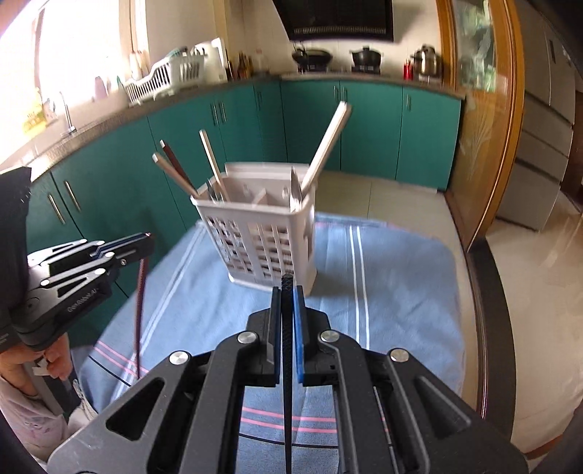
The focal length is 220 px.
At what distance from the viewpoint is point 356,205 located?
135.9cm

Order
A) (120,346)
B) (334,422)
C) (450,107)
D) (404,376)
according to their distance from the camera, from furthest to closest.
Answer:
(450,107) → (120,346) → (334,422) → (404,376)

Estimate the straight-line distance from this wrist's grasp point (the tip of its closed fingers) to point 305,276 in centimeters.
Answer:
17.1

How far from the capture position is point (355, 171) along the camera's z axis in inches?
62.96

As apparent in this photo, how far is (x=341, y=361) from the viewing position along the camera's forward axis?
6.3 centimetres

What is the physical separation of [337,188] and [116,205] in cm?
134.6

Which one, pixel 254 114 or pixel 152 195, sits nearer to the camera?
pixel 152 195

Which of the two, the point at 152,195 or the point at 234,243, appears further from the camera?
the point at 152,195

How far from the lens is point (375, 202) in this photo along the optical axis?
1.379 metres

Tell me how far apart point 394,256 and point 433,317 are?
0.125m

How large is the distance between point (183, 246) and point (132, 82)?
969 mm

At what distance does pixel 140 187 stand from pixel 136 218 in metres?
0.104

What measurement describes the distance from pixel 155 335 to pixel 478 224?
1.335 m

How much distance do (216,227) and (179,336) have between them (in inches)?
6.90

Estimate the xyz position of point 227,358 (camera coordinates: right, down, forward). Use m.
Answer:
(-0.020, 0.040, 0.065)

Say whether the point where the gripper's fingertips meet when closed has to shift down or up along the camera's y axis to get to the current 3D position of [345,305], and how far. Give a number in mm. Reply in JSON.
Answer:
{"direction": "down", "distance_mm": 62}

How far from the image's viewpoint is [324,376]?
6.4 cm

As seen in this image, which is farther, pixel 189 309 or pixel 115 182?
pixel 115 182

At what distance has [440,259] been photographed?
0.337m

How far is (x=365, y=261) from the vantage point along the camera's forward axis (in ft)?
1.152

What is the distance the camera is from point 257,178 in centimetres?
29.1

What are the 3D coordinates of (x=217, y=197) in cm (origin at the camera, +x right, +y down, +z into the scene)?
(-10.0, -5.5, 30.2)

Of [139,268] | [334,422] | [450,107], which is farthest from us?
[450,107]

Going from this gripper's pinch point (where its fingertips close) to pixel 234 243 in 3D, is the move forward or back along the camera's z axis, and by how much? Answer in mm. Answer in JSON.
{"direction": "forward", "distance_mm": 157}

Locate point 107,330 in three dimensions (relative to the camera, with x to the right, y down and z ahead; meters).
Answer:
(-0.317, 0.164, 0.271)

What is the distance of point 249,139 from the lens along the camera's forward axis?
1.166 m

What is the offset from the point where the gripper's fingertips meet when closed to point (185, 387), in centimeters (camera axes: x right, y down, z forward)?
(-3.4, 1.2, -7.5)
